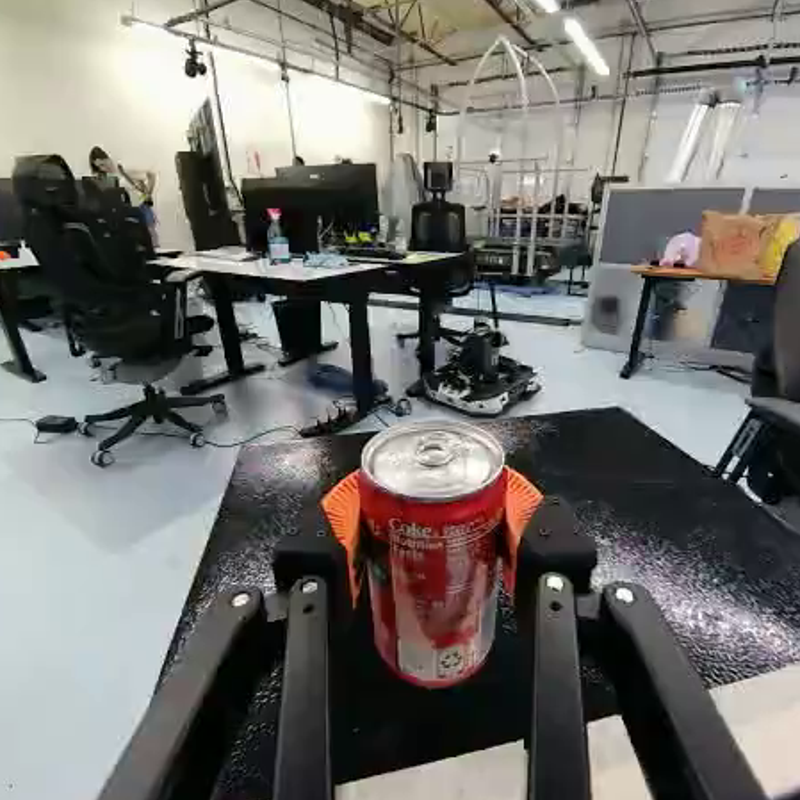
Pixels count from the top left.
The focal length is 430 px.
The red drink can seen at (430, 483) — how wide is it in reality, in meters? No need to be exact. 0.05 m.
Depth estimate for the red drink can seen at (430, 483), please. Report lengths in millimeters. 147 mm.
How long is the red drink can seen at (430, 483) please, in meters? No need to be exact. 0.11 m.
